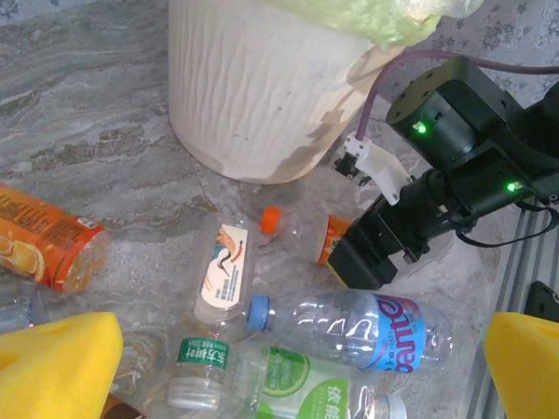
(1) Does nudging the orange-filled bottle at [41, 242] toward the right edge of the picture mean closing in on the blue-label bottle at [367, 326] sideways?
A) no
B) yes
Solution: B) yes
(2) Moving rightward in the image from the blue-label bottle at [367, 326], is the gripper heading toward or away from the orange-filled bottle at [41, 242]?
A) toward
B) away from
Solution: B) away from
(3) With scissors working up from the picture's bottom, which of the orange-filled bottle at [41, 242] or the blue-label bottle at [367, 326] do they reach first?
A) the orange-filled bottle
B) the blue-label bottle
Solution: B) the blue-label bottle
